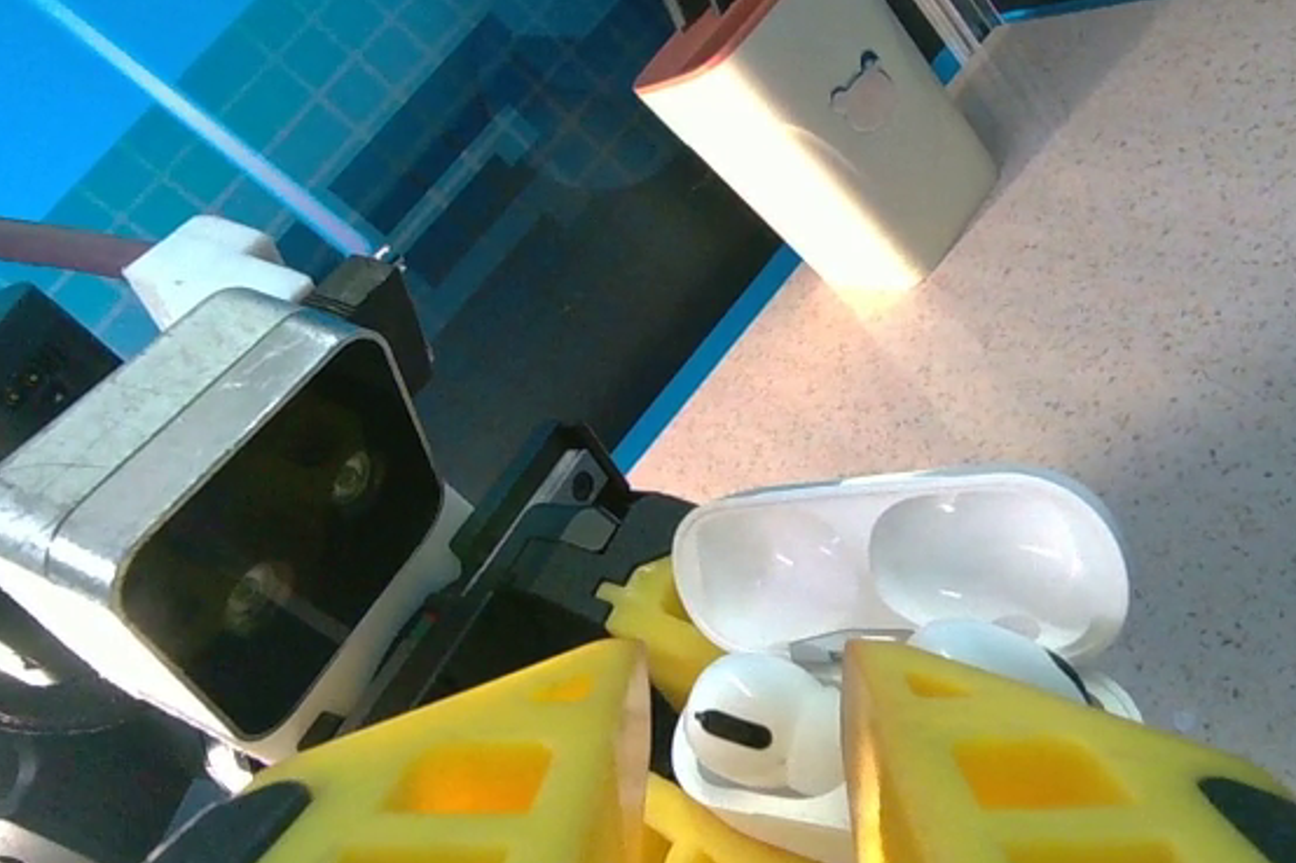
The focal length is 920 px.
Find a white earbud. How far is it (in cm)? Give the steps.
Pixel: (759, 716)
Endpoints: (757, 786), (776, 659)
Span in the image = √((776 − 757)² + (786 − 659)²) = 128 px
Actual span ≈ 1.4 cm
Depth = focal length × actual span ÷ span in the image = 920 × 1.4 ÷ 128 = 10.1 cm
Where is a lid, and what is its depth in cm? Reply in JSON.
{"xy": [1014, 548], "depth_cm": 9.9}
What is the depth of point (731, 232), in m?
0.791
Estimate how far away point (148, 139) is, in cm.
59.1
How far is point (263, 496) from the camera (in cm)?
10.4
